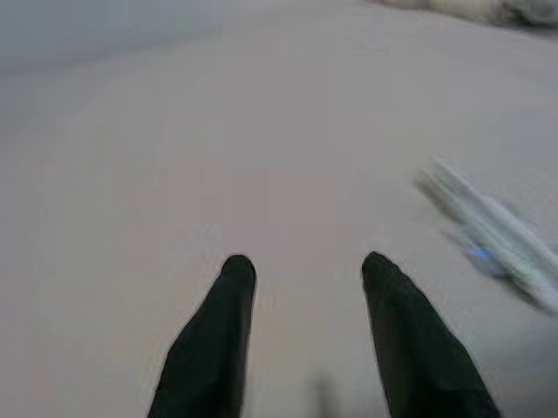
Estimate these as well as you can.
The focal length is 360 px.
> Not the pixel distance, the real one: how far is the spot at (153, 220) from the spot at (76, 206)? A rough figure will do.
~9cm
> Not the pixel distance, the real one: how far is the spot at (189, 243) from the spot at (256, 21)? A rough figure will do.
~71cm
> Not the pixel distance, the real one: how far is the spot at (461, 179) from the spot at (161, 253)? A rough figure will do.
~24cm
> Can you see whether the spot at (256, 21) or the spot at (461, 179) is farther from the camera?
the spot at (256, 21)
> Compute the depth of the spot at (161, 253) in camera coordinates. A rough figure will do.
~27cm
> Checking: how far is the spot at (36, 70) from my camera right now? A rough figure will do.
~82cm
